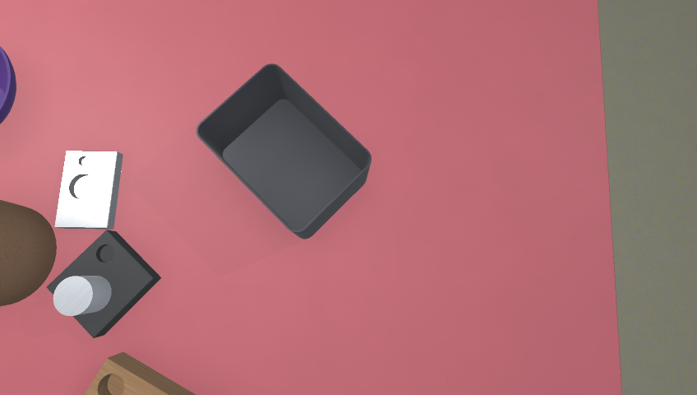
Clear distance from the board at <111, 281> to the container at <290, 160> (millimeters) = 137
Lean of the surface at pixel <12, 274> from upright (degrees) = 2
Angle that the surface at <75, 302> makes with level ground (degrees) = 0
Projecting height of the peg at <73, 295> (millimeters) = 30
